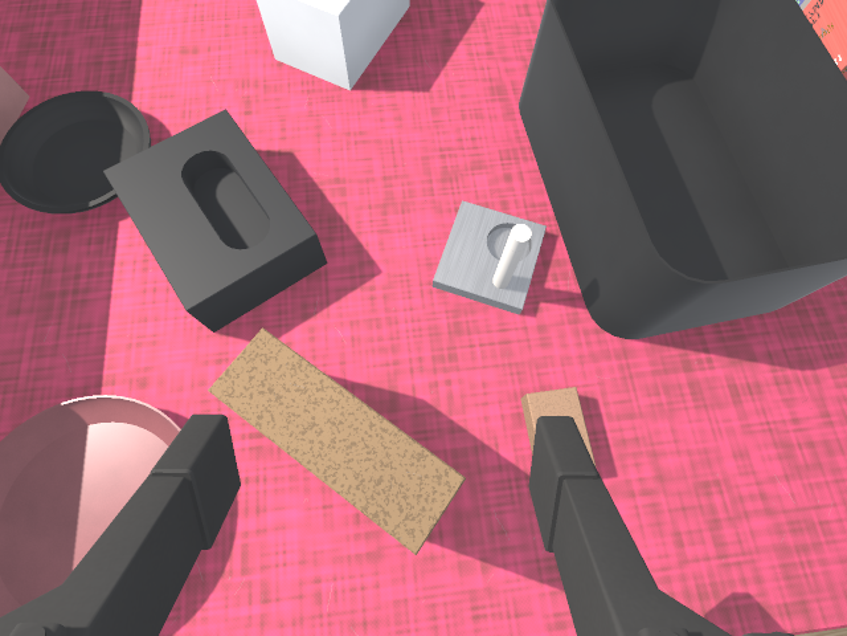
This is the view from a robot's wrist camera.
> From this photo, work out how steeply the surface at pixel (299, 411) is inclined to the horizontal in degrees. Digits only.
0
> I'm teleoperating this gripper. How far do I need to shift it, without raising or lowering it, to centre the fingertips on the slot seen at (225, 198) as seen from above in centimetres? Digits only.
21.6
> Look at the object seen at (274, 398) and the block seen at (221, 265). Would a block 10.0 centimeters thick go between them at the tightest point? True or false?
False.
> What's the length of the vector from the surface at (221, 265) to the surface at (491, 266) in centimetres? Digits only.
18.4
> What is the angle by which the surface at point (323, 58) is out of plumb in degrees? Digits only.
0
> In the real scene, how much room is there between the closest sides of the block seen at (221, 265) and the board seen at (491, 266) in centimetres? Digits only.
8.0
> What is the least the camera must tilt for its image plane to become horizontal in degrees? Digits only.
19
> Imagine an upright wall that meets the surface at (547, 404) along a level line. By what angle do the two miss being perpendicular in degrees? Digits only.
0
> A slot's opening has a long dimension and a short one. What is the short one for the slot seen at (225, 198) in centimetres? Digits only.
3.5
